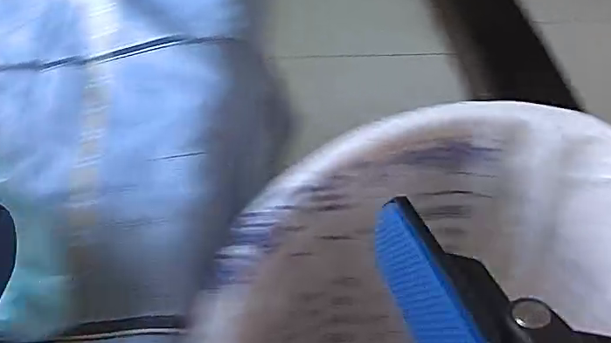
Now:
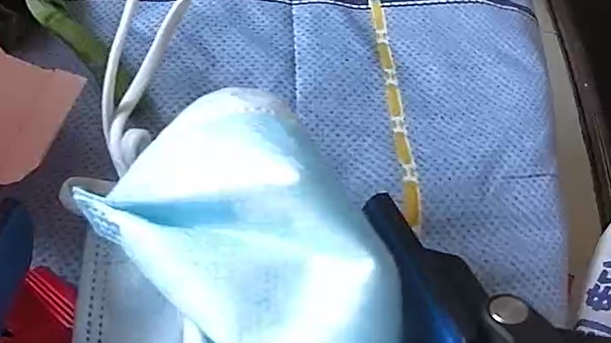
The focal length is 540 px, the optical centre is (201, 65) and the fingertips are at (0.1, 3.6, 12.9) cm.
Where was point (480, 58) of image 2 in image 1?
[165, 82]
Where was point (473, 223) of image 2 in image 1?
[122, 189]
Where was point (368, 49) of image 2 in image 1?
[80, 92]
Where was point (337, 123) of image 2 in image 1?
[48, 141]
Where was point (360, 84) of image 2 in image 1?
[69, 115]
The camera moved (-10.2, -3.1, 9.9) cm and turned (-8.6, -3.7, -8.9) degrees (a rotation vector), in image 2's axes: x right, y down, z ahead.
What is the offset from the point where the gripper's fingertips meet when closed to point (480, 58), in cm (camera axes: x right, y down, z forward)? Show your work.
Match in image 1: (165, 82)
Lens distortion: too large to triangulate
Estimated depth ≈ 17.9 cm
Right of the camera ≈ 10.2 cm
Down from the camera ≈ -0.3 cm
From the fingertips = (right, down, depth) - fingertips = (10.2, -0.3, 17.9) - (0.1, 3.6, 12.9) = (10.1, -3.9, 5.0) cm
Between the fingers? no
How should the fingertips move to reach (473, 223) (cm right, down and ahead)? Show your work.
Match in image 1: (122, 189)
Lens distortion: too large to triangulate
Estimated depth ≈ 13.7 cm
Right of the camera ≈ 7.9 cm
Down from the camera ≈ 4.6 cm
From the fingertips = (right, down, depth) - fingertips = (7.9, 4.6, 13.7) - (0.1, 3.6, 12.9) = (7.8, 1.0, 0.8) cm
Between the fingers? no
